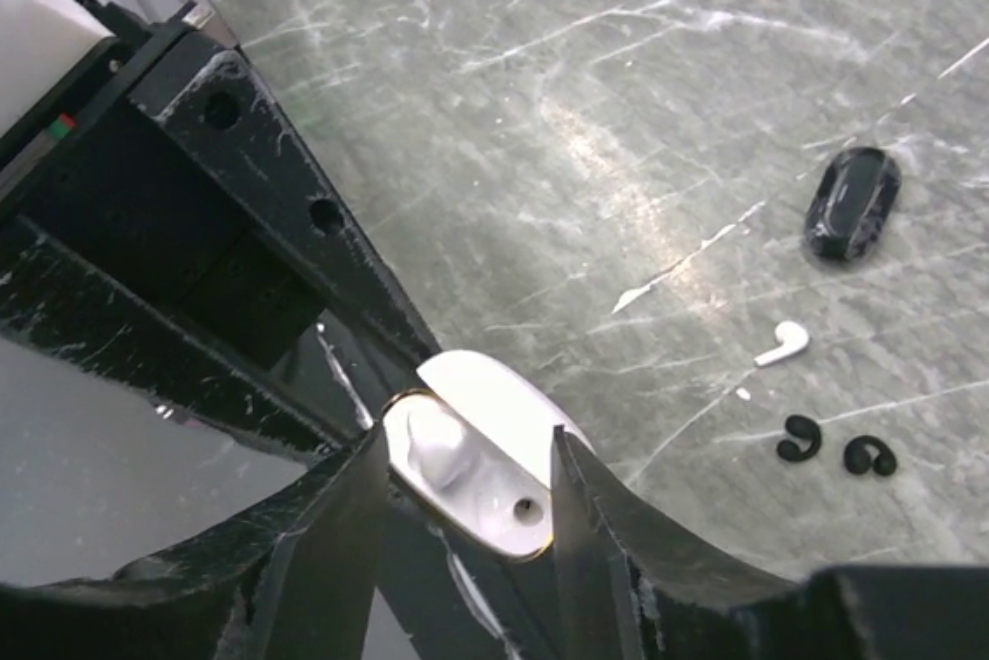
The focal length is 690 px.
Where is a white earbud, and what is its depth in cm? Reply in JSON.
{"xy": [793, 338], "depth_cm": 39.2}
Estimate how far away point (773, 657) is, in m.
0.04
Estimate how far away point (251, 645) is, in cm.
6.5
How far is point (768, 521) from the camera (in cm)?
38.6
